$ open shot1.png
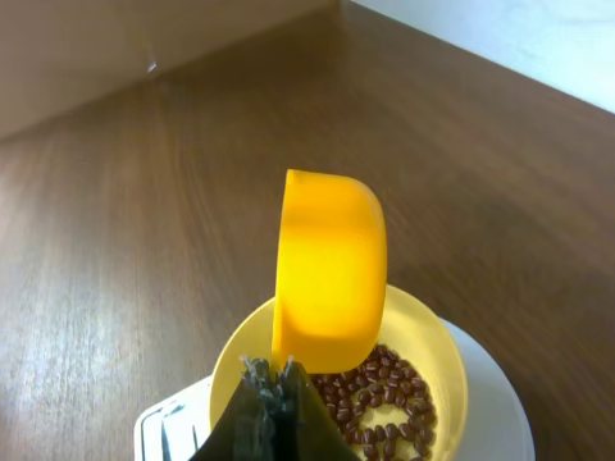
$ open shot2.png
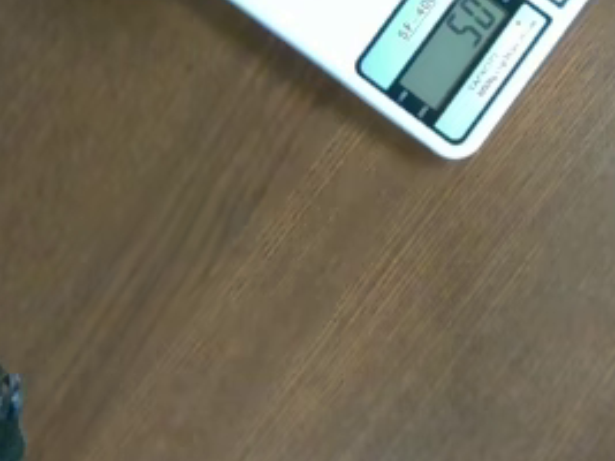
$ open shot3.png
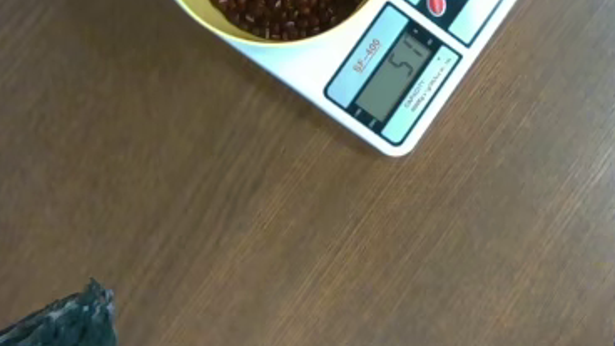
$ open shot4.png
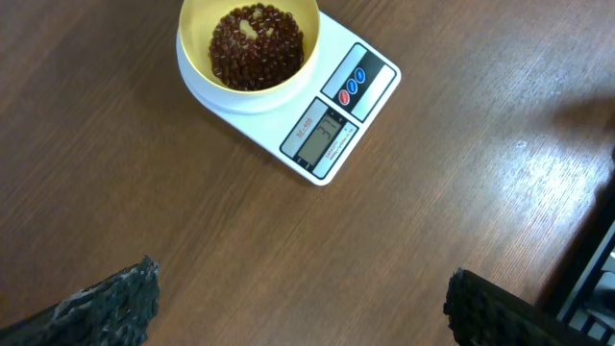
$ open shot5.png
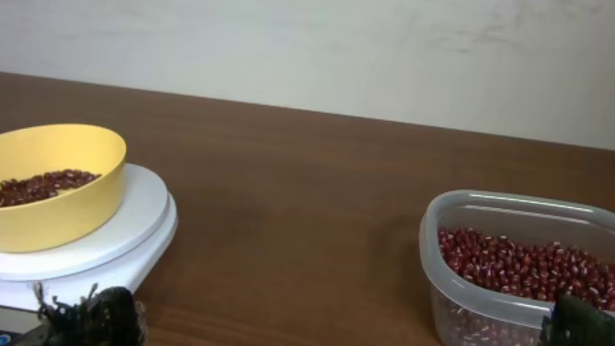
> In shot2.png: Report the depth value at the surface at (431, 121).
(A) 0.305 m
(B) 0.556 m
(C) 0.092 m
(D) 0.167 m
A
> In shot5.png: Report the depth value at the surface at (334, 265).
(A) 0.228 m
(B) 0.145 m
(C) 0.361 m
C
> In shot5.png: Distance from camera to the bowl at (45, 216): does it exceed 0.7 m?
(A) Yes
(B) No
B
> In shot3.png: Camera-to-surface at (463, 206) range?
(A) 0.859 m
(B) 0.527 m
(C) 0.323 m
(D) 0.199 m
C
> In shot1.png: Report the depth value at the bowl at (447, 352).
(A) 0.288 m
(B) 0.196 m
B
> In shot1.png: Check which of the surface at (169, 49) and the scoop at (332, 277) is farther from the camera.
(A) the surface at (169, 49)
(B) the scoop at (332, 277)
A
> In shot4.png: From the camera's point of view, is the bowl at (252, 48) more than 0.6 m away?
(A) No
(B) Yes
A
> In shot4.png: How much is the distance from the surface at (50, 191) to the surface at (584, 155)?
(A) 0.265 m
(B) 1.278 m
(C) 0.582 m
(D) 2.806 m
C
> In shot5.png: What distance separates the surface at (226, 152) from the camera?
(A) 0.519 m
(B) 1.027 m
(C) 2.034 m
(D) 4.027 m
A
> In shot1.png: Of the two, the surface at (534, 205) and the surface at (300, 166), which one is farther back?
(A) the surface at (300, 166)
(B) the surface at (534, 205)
A
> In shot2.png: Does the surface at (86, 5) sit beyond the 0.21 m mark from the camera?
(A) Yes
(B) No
A
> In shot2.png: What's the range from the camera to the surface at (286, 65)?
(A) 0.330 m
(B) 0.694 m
A
